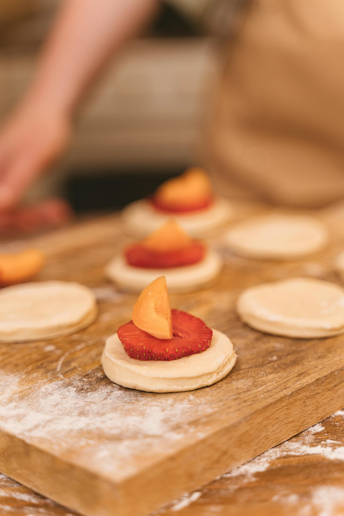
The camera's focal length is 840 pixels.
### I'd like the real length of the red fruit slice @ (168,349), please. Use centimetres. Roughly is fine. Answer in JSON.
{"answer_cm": 4}

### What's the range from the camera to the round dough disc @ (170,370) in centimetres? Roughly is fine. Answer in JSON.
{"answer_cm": 39}

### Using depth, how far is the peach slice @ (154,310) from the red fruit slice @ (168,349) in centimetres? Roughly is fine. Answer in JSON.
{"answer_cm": 2}

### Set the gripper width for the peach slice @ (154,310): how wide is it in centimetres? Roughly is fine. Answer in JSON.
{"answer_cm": 2}

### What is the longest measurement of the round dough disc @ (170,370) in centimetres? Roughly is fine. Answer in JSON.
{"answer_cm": 6}

